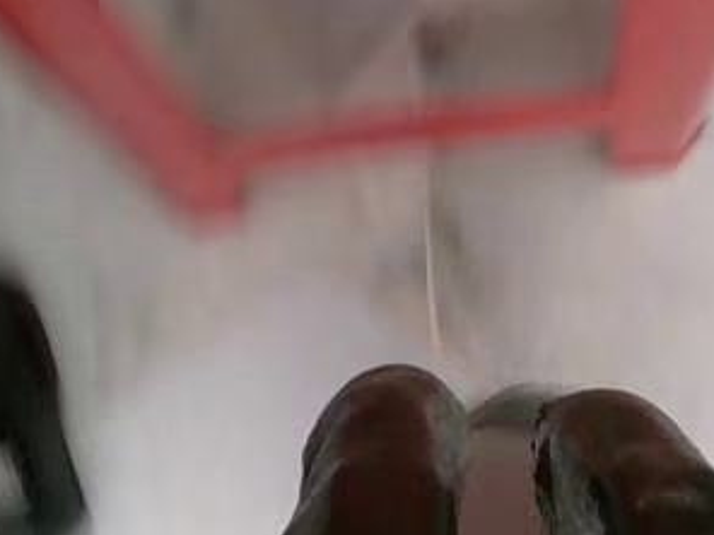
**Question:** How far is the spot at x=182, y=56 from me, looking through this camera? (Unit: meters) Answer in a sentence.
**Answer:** It's about 0.607 m away.

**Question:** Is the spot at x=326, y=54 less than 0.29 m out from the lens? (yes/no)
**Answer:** no

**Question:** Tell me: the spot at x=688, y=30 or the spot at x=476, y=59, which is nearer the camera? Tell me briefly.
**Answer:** The spot at x=688, y=30, by the look of it.

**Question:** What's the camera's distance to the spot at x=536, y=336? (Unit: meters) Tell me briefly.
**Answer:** 0.565 m.

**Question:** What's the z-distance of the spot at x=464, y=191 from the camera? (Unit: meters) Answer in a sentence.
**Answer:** It's about 0.574 m away.

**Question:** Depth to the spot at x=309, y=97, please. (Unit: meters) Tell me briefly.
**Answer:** Depth: 0.604 m.

